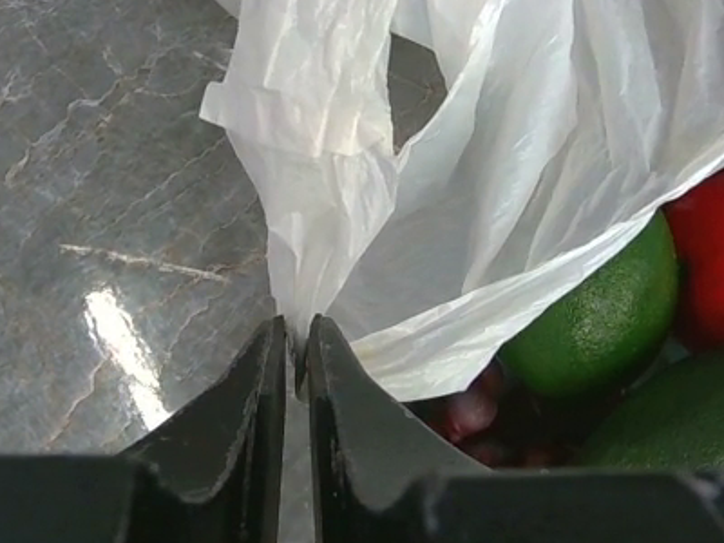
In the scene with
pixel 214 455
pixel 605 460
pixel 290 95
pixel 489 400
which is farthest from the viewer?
pixel 489 400

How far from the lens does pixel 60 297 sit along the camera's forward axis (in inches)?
10.75

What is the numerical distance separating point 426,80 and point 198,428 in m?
0.234

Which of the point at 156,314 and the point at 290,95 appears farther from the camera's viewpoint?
the point at 156,314

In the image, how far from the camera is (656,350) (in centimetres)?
25.9

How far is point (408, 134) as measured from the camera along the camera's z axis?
29.5 centimetres

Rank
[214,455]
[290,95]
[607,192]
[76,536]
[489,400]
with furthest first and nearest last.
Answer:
1. [489,400]
2. [607,192]
3. [290,95]
4. [214,455]
5. [76,536]

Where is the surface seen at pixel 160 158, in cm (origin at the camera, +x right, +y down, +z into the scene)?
(-8.0, -4.5, 27.6)

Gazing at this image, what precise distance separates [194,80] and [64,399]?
0.138 metres

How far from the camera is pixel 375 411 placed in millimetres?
98

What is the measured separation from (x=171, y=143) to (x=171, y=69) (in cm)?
2.9

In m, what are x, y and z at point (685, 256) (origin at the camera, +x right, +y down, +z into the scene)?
(0.115, -0.006, 0.262)

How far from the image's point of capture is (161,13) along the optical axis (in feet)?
0.885

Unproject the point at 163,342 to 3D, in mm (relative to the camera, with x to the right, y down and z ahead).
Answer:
(-81, 29, 284)

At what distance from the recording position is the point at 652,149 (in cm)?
18.8

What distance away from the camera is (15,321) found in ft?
0.887

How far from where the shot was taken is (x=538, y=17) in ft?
0.664

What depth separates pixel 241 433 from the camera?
0.288ft

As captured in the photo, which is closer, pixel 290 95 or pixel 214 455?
pixel 214 455

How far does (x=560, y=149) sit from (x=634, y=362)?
0.308 ft

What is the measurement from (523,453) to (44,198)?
8.10 inches

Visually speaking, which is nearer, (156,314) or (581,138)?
(581,138)
